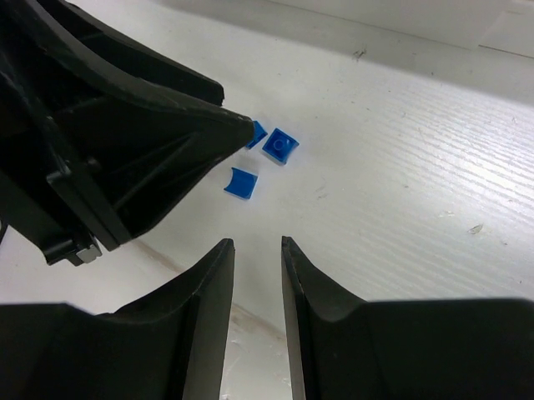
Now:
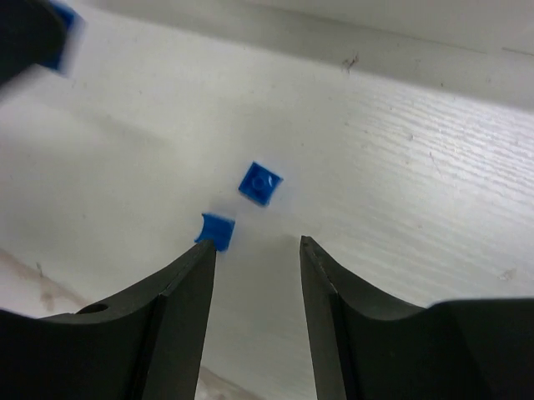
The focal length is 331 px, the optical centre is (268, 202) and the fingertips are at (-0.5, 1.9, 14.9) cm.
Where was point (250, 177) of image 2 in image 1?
[272, 140]
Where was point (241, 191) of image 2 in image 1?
[264, 150]
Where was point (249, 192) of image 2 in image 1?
[270, 152]
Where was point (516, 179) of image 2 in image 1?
[487, 151]
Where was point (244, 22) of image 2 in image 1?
[277, 19]
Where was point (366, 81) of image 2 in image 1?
[371, 68]
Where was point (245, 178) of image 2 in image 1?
[268, 141]
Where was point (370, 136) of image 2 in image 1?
[371, 112]
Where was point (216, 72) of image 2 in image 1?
[252, 58]
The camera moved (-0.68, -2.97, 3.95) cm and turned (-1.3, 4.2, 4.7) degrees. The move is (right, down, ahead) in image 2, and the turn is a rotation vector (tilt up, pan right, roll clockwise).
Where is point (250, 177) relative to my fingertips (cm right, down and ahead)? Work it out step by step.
Same point in image 1: (272, 140)
Lens distortion: small
With the camera's turn undone = (272, 140) rotated by (1.3, -4.2, -4.7) degrees = (242, 133)
Shift in y = 133 − 177 = -44 px
Pixels from centre = 133 − 202 = -69 px
Depth = (focal length × move down − pixels from centre × move ahead) / shift = (331 × (-2.97) − (-69) × 3.95) / (-44) = (-983.07 − (-272.55)) / (-44) = -710.52 / (-44) = 16.1 cm
Right of the camera = (x − centre x) × depth / focal length = (250 − 268) × 16.1 / 331 = -0.9 cm
Down from the camera = (y − centre y) × depth / focal length = (177 − 202) × 16.1 / 331 = -1.2 cm
From the fingertips = (right, down, depth) − fingertips = (-0.9, -1.2, 16.1) − (-0.5, 1.9, 14.9) = (-0.4, -3.1, 1.2) cm
If I closed now, would that point be between the fingertips? no
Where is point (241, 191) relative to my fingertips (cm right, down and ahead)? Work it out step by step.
Same point in image 1: (264, 150)
Lens distortion: small
With the camera's turn undone = (264, 150) rotated by (1.3, -4.2, -4.7) degrees = (235, 144)
Shift in y = 144 − 191 = -47 px
Pixels from centre = 144 − 202 = -58 px
Depth = (focal length × move down − pixels from centre × move ahead) / shift = (331 × (-2.97) − (-58) × 3.95) / (-47) = (-983.07 − (-229.1)) / (-47) = -753.97 / (-47) = 16.0 cm
Right of the camera = (x − centre x) × depth / focal length = (241 − 268) × 16.0 / 331 = -1.3 cm
Down from the camera = (y − centre y) × depth / focal length = (191 − 202) × 16.0 / 331 = -0.5 cm
From the fingertips = (right, down, depth) − fingertips = (-1.3, -0.5, 16.0) − (-0.5, 1.9, 14.9) = (-0.8, -2.4, 1.1) cm
If I closed now, would that point be between the fingertips? no
